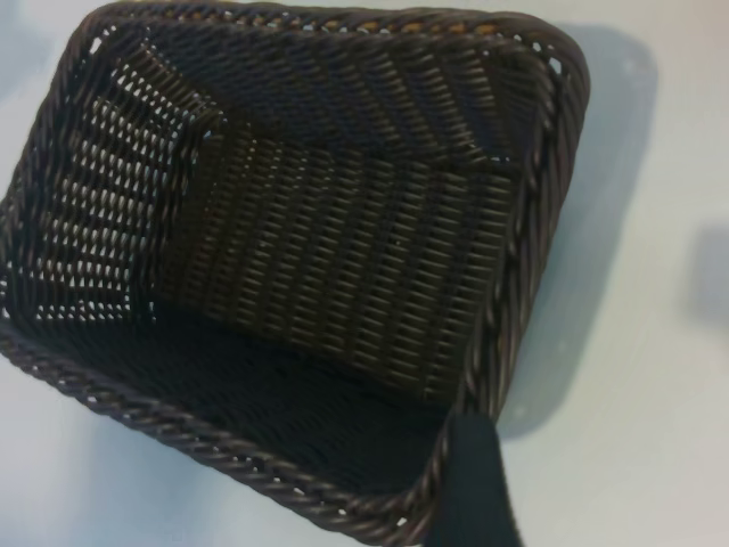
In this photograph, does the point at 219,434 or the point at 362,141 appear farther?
the point at 362,141

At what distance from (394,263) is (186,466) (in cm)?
11.1

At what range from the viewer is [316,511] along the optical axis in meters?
0.131

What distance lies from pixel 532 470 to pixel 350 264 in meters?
0.089

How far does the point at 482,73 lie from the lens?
0.504 ft

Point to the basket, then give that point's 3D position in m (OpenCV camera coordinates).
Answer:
(309,262), at (-0.022, 0.001, 0.218)

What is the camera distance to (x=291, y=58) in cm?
18.2

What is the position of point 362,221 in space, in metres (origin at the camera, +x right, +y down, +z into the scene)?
(-0.002, -0.014, 0.212)

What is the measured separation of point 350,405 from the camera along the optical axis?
182 mm

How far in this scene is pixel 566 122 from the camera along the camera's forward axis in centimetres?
13.5

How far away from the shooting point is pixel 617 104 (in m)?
0.198

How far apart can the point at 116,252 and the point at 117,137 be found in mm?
43

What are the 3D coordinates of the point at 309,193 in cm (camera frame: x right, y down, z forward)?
(-2.3, -2.6, 22.6)

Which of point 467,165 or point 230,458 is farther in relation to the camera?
point 467,165

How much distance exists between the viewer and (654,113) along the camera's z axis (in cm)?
19.1

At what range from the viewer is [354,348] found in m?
0.200

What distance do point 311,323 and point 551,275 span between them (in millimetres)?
84
